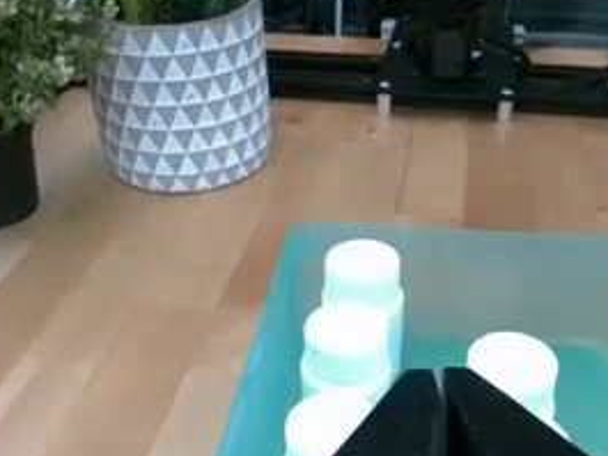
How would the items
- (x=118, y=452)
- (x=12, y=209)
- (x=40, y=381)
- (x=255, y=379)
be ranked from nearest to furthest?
(x=255, y=379)
(x=118, y=452)
(x=40, y=381)
(x=12, y=209)

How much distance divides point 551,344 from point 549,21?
2.472ft

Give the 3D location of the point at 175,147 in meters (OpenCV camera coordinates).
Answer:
(-0.091, -0.057, 0.543)

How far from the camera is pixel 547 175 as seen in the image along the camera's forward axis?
1.891 ft

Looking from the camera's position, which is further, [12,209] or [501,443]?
[12,209]

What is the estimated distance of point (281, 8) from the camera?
1.06 m

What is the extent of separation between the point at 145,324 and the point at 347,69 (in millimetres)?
387

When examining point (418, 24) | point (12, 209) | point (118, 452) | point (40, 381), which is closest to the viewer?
point (118, 452)

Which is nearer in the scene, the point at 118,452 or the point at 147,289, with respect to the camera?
the point at 118,452

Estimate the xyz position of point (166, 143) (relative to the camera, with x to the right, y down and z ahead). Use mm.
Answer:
(-97, -60, 541)

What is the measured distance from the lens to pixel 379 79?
0.69m

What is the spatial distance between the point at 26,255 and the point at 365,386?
0.940 ft

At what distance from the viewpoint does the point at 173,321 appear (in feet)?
1.44

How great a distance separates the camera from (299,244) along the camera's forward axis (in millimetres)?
383

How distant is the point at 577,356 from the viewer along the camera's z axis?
0.40 m

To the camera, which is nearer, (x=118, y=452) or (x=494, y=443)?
(x=494, y=443)

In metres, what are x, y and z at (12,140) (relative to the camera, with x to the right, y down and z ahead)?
(-0.191, -0.057, 0.503)

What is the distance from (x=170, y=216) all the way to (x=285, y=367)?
8.81 inches

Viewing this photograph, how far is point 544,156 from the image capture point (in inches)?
23.74

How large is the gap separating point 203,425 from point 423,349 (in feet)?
0.42

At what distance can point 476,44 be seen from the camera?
0.66 meters

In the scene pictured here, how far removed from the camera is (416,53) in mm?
696

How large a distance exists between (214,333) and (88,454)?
10.2 centimetres
